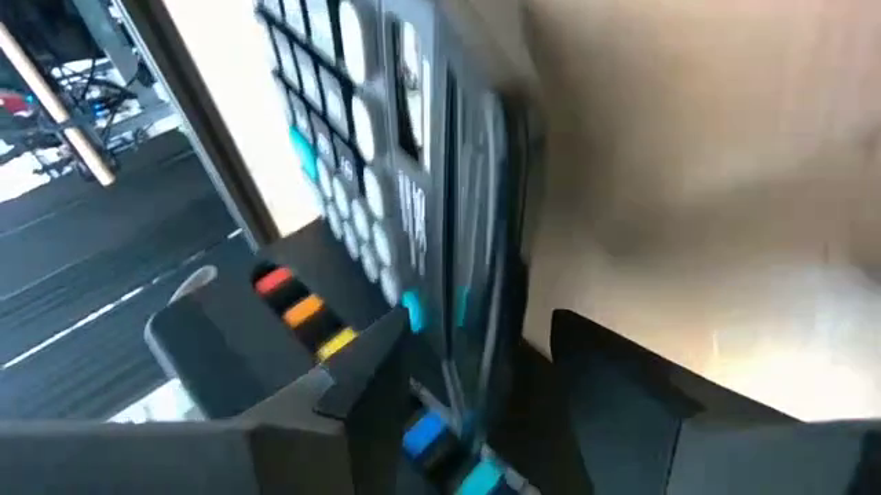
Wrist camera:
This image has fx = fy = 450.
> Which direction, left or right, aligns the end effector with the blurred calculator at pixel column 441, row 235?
Left
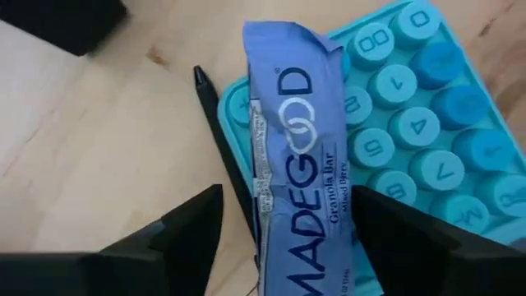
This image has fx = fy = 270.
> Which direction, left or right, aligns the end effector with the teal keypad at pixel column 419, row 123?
Right
